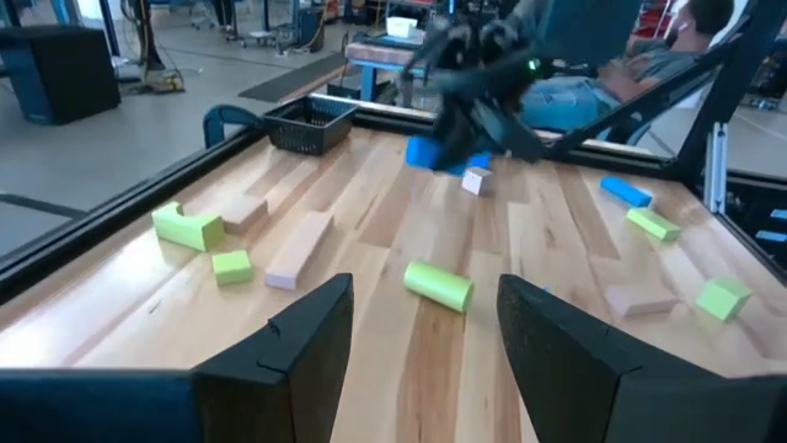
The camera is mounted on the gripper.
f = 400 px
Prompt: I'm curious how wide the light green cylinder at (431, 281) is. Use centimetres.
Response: 3.0 cm

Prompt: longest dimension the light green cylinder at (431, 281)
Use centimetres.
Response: 6.5 cm

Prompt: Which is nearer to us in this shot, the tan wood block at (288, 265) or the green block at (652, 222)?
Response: The tan wood block

